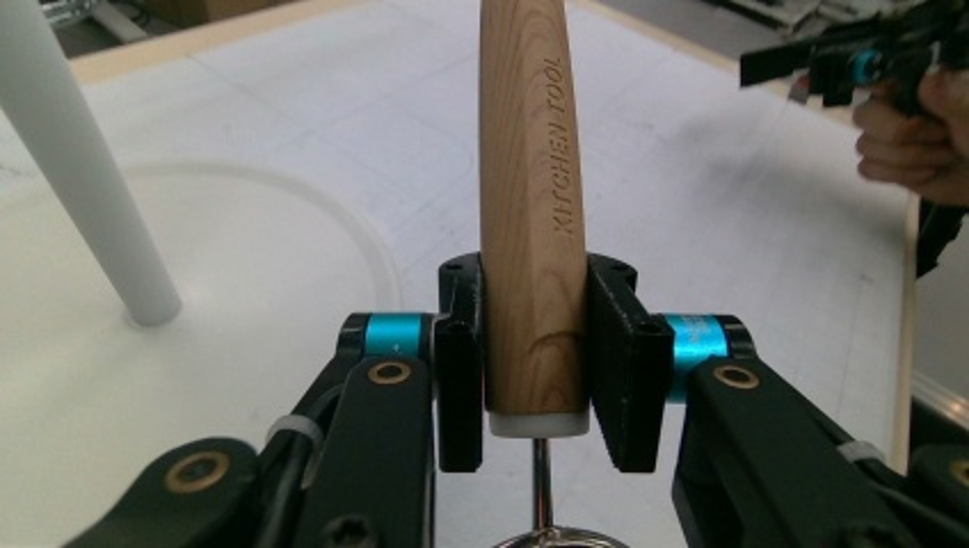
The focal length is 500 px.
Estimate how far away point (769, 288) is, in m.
0.313
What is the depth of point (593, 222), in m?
0.322
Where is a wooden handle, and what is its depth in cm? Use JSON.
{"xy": [533, 227], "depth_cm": 8.6}
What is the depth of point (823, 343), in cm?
29.0
